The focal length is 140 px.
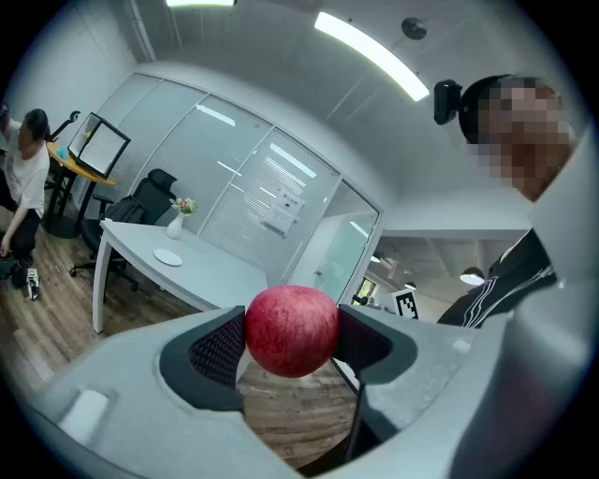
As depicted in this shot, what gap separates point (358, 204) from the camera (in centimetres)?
207.5

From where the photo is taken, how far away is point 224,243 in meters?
1.445

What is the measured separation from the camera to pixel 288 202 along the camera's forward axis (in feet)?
5.422

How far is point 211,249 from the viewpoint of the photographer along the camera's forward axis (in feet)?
3.968

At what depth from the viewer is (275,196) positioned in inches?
63.11

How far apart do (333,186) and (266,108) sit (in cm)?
147.8

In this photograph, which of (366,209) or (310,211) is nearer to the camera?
(310,211)

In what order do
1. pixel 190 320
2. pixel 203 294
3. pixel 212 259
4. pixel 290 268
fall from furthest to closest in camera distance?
pixel 290 268 > pixel 212 259 > pixel 203 294 > pixel 190 320

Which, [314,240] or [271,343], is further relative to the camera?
[314,240]

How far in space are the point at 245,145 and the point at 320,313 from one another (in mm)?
1939

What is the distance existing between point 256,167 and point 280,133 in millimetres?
608

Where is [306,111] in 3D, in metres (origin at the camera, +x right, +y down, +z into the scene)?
(0.119, -1.895, 1.698)

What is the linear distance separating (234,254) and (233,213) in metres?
0.457

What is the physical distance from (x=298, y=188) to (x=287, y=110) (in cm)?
122.6

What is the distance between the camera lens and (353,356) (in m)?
0.066

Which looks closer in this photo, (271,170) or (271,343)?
(271,343)

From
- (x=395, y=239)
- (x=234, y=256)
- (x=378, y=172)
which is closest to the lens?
(x=234, y=256)

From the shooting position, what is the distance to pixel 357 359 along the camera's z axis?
0.061 metres

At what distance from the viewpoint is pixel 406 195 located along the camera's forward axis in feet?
6.925

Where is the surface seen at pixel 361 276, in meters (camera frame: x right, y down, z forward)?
(0.969, 0.591, 2.023)

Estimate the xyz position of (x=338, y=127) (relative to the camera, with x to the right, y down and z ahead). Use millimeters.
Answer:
(626, -1743, 1851)

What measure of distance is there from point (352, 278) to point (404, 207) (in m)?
1.501

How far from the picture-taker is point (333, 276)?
196.1 cm
